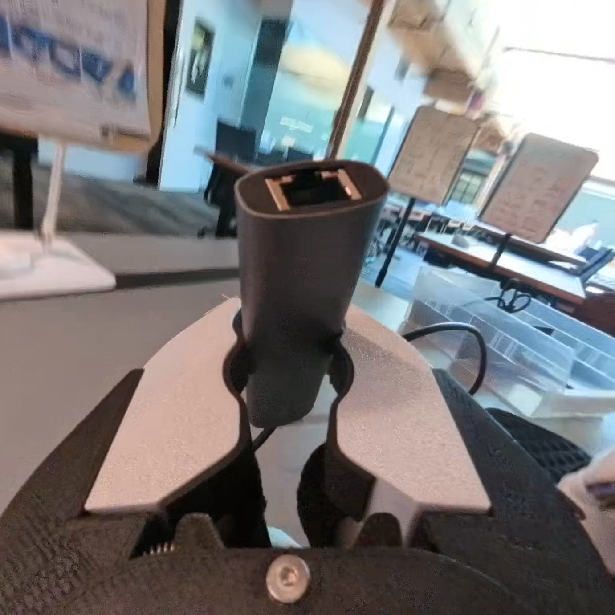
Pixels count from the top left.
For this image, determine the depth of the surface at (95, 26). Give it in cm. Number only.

36.2

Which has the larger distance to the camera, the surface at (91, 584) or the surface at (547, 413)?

surface at (547, 413)

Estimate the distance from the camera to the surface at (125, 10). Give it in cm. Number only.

38.1

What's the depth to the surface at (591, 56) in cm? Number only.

486.8

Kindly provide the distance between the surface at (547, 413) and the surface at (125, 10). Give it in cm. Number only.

65.8

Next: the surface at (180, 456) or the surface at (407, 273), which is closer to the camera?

surface at (180, 456)

